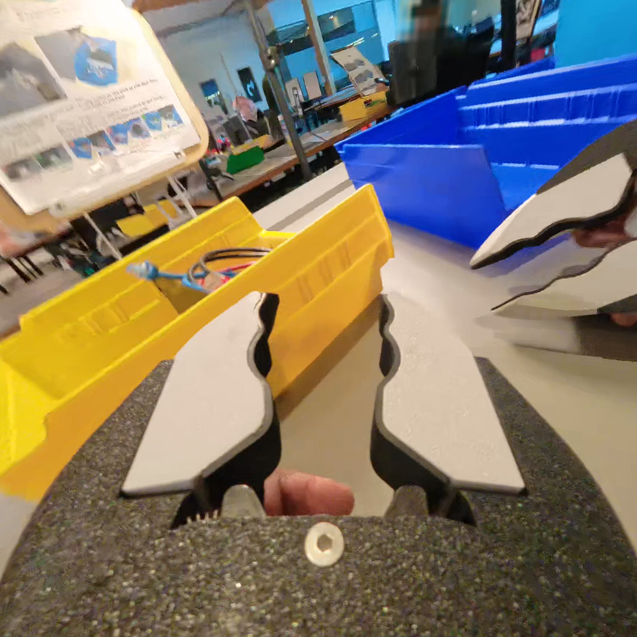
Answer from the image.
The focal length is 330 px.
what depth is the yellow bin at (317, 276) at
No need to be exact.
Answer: It's roughly 245 mm from the lens.
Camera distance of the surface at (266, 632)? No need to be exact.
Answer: 41 mm.
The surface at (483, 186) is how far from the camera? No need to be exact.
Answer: About 261 mm.
